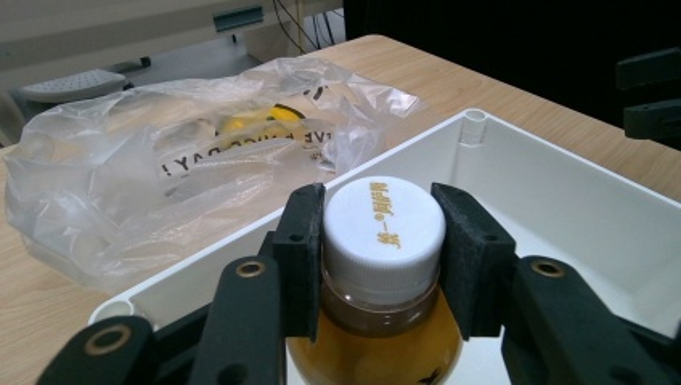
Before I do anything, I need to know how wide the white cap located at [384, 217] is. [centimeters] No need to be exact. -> ~3 centimetres
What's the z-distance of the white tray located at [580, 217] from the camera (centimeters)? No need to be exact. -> ~25 centimetres
